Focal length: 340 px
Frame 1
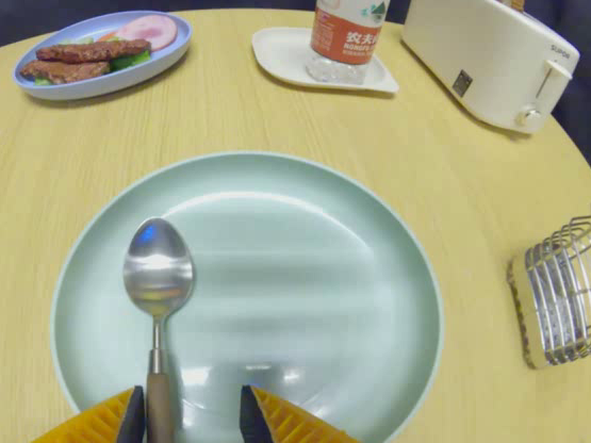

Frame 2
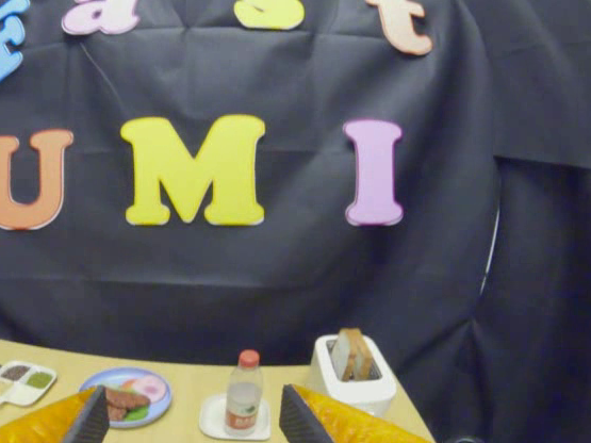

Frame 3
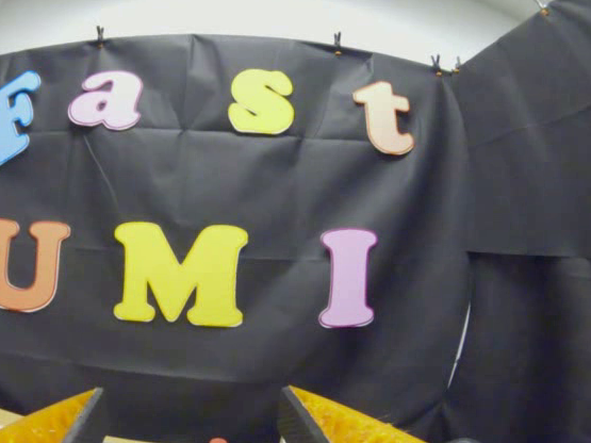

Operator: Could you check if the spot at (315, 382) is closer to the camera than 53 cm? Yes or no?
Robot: no
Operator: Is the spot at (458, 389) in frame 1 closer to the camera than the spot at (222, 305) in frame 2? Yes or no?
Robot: yes
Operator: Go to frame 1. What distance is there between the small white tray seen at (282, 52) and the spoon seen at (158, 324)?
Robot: 35.0 cm
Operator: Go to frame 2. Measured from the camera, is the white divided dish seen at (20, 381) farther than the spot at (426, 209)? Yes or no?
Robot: no
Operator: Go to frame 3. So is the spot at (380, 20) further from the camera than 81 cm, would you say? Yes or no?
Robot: yes
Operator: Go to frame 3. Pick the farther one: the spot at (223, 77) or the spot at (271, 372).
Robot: the spot at (223, 77)
